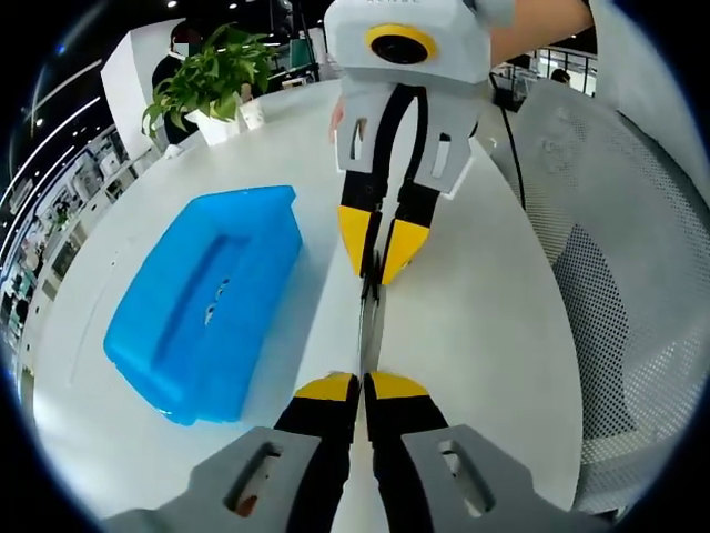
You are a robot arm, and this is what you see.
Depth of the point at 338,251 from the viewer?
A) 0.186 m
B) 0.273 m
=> A)
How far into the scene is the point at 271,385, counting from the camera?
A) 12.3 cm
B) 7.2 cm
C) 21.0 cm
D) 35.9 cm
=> A)
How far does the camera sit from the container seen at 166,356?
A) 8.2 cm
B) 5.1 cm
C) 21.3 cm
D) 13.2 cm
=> D)
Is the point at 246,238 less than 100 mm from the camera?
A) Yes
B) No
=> B)
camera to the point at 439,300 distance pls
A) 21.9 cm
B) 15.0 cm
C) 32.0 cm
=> B)
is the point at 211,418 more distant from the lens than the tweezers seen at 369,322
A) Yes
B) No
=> B)
